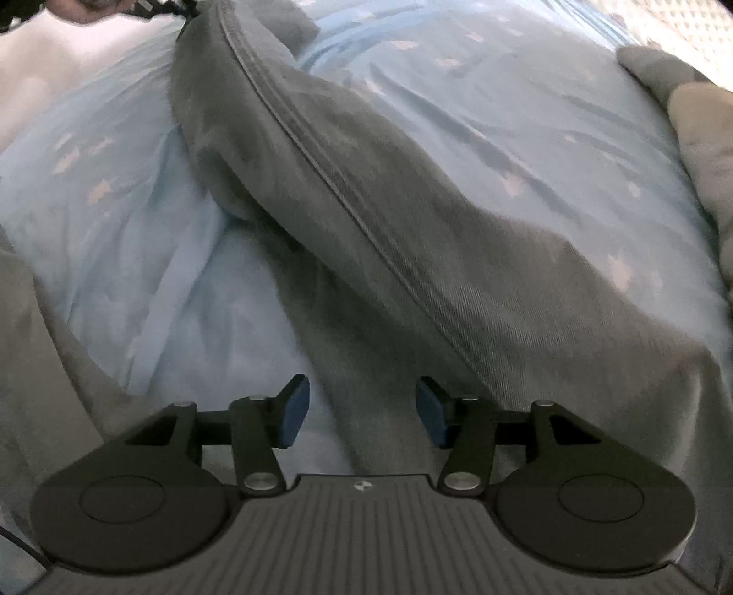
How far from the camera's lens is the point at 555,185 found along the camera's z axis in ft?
0.633

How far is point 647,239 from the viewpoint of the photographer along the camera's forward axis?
0.604ft

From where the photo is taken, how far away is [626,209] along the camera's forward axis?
7.56 inches

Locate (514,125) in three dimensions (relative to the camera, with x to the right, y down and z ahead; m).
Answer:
(0.109, -0.139, 0.213)

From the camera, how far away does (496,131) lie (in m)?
0.208

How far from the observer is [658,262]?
178mm

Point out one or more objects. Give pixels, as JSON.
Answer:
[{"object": "grey garment", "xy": [347, 196]}, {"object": "bedsheet", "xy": [137, 256]}]

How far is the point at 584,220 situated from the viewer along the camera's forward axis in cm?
18.6

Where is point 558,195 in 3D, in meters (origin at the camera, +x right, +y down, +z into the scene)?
(0.124, -0.075, 0.190)

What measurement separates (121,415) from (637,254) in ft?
1.075

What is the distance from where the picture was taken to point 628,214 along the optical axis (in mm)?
191

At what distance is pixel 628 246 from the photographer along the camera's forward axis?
0.596 ft
